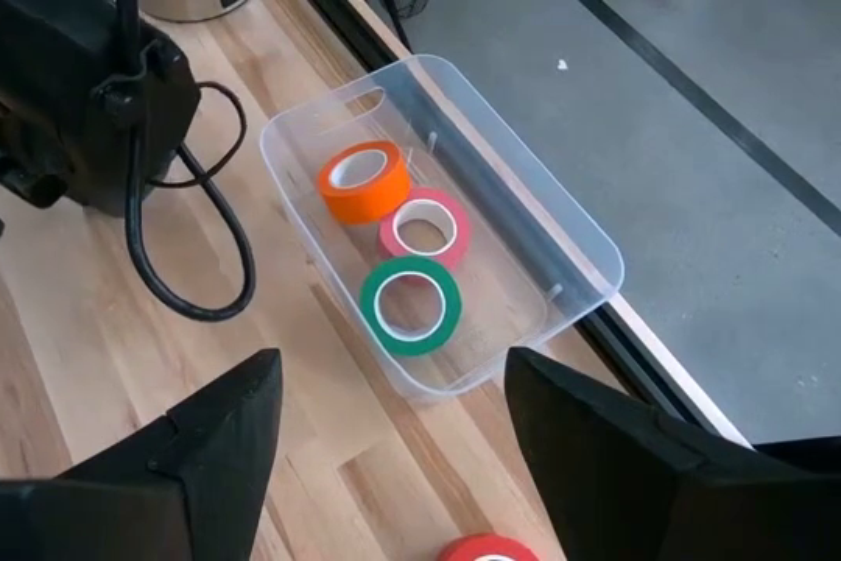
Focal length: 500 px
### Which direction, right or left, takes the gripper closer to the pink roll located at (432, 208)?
right

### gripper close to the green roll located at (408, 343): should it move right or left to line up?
right

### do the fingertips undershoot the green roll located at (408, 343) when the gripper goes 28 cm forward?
No

